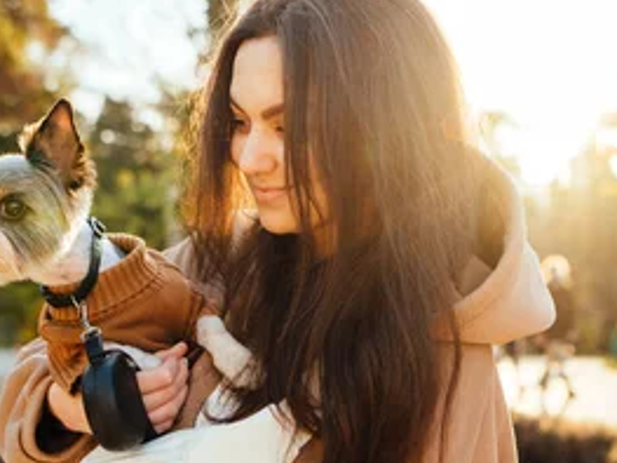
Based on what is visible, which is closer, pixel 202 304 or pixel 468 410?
pixel 468 410

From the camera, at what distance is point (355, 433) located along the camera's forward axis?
176 centimetres

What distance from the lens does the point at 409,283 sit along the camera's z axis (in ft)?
6.07

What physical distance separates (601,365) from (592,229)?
12085 mm

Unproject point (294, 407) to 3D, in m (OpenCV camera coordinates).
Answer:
(-0.03, 0.35, 1.79)

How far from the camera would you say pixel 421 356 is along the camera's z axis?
1.80 meters

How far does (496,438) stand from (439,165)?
0.60 m

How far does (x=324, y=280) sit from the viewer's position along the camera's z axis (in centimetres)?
195

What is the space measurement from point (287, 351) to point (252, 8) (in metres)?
0.82

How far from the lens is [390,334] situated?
180 cm

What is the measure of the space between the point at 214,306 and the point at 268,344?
34cm

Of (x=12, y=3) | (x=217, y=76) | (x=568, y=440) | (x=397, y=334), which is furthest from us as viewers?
(x=12, y=3)

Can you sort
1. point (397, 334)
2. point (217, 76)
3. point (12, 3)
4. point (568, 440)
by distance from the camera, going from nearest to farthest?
point (397, 334)
point (217, 76)
point (568, 440)
point (12, 3)

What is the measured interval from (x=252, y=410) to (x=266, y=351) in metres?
0.16

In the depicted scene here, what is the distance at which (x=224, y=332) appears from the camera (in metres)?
2.11

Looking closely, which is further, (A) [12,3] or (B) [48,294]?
(A) [12,3]

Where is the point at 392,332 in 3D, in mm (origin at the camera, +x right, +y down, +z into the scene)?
(171, 202, 1800)

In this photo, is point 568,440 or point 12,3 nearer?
point 568,440

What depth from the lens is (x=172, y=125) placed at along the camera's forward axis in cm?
1468

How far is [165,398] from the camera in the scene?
6.30 ft

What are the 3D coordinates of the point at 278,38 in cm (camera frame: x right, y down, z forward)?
(-7, -44, 195)

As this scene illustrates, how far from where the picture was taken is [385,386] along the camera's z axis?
1760mm

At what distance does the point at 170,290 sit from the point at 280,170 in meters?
0.43
